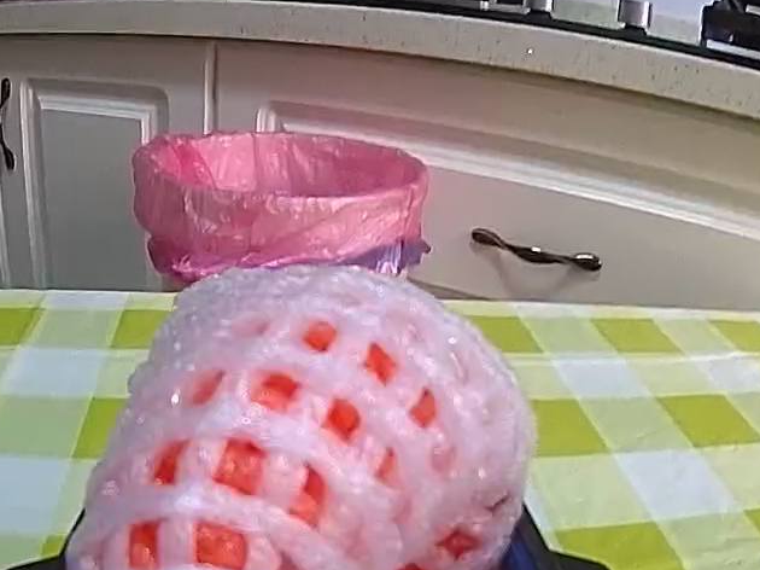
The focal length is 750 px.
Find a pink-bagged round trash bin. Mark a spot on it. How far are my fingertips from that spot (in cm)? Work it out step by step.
Where the fingertips would meet: pixel (304, 509), depth ≈ 13.1 cm
Pink-bagged round trash bin: pixel (238, 197), depth ≈ 52.6 cm
Ahead = object depth − fingertip depth = 52.6 − 13.1 = 39.5 cm
Right of the fingertips ≈ -4.8 cm
Down from the fingertips ≈ -11.8 cm
Straight-line distance = √(ahead² + right² + down²) = √(39.5² + (-4.8)² + (-11.8)²) = 41.5 cm
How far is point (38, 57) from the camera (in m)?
0.897
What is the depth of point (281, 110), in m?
0.767
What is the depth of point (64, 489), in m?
0.332
